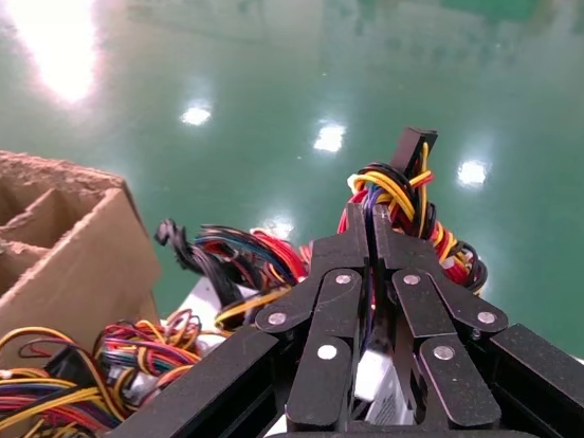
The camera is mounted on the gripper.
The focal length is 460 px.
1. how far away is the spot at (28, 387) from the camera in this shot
30 cm.
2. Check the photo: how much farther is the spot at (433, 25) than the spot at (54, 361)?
328 cm.
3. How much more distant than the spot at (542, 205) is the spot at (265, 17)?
154 cm.
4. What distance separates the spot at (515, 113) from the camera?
267 cm.
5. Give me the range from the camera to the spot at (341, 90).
279 cm.
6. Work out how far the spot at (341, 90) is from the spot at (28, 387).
269 cm.
